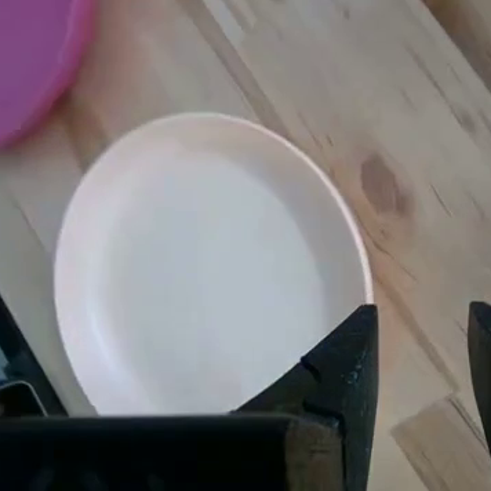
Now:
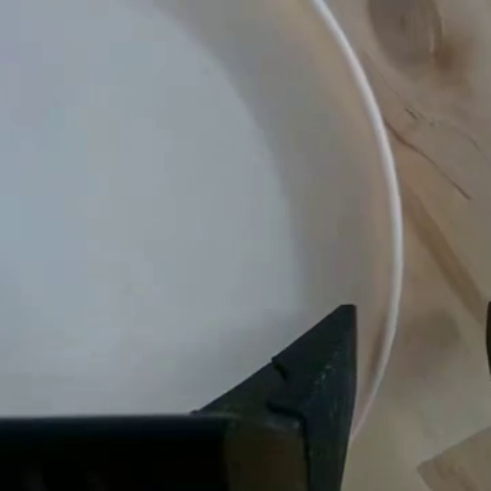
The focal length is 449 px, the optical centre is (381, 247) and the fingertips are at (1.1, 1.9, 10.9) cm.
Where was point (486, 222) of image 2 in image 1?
[423, 292]
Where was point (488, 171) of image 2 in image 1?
[424, 264]
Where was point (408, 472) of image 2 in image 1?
[385, 434]
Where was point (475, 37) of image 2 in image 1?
[414, 195]
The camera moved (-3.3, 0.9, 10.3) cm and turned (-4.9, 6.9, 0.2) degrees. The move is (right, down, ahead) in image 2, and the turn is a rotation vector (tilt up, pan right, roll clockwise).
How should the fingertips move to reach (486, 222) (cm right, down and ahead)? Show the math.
Match in image 1: (423, 292)
Lens distortion: small
Without the rotation = (423, 292) rotated by (4.9, -6.9, -0.2) degrees = (369, 253)
Shift in x = 369 - 486 = -117 px
Pixels from centre = 369 - 381 = -12 px
Depth = (focal length × move right - pixels from centre × move ahead) / shift = (449 × (-3.3) - (-12) × 10.3) / (-117) = (-1481.7 - (-123.6)) / (-117) = -1358.1 / (-117) = 11.6 cm
Right of the camera = (x - centre x) × depth / focal length = (486 - 381) × 11.6 / 449 = 2.7 cm
Down from the camera = (y - centre y) × depth / focal length = (222 - 247) × 11.6 / 449 = -0.6 cm
From the fingertips = (right, down, depth) - fingertips = (2.7, -0.6, 11.6) - (1.1, 1.9, 10.9) = (1.6, -2.5, 0.7) cm
Is that point where the fingertips would close? no
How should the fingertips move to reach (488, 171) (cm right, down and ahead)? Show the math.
Match in image 1: (424, 264)
Lens distortion: small
Without the rotation = (424, 264) rotated by (4.9, -6.9, -0.2) degrees = (370, 225)
Shift in x = 370 - 488 = -118 px
Pixels from centre = 370 - 381 = -11 px
Depth = (focal length × move right - pixels from centre × move ahead) / shift = (449 × (-3.3) - (-11) × 10.3) / (-118) = (-1481.7 - (-113.3)) / (-118) = -1368.4 / (-118) = 11.6 cm
Right of the camera = (x - centre x) × depth / focal length = (488 - 381) × 11.6 / 449 = 2.8 cm
Down from the camera = (y - centre y) × depth / focal length = (171 - 247) × 11.6 / 449 = -2.0 cm
From the fingertips = (right, down, depth) - fingertips = (2.8, -2.0, 11.6) - (1.1, 1.9, 10.9) = (1.7, -3.9, 0.7) cm
Is that point where the fingertips would close? no
